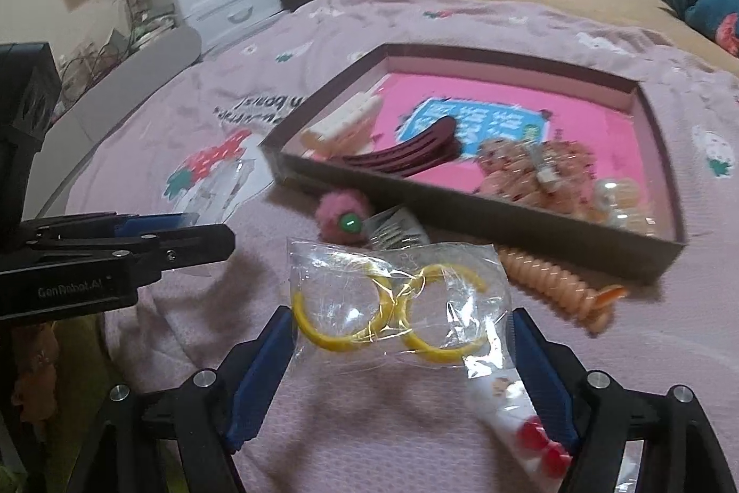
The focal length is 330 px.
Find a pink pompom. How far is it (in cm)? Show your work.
Pixel: (338, 203)
Opposite edges: (315, 217), (368, 217)
Apparent span = 368 - 315 = 53 px
True span ≈ 3.5 cm
Depth = focal length * true span / apparent span = 330 * 3.5 / 53 = 21.8 cm
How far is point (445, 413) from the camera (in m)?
0.138
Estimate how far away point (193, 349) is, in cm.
16.4
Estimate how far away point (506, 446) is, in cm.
12.0
